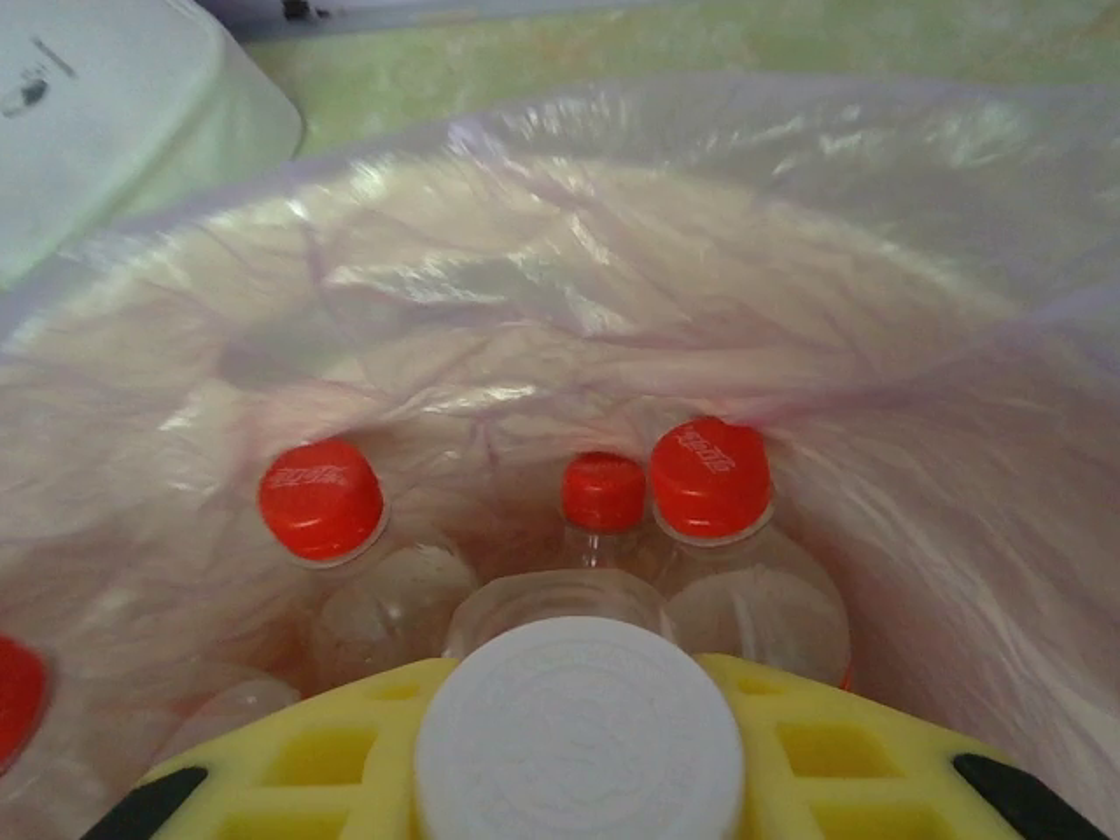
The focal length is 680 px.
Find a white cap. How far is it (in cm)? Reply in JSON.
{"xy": [578, 727], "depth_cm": 6.9}
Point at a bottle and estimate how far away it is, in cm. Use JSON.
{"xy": [706, 490], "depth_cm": 16.8}
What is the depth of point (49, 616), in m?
0.146
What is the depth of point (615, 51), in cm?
46.7
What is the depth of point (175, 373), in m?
0.132
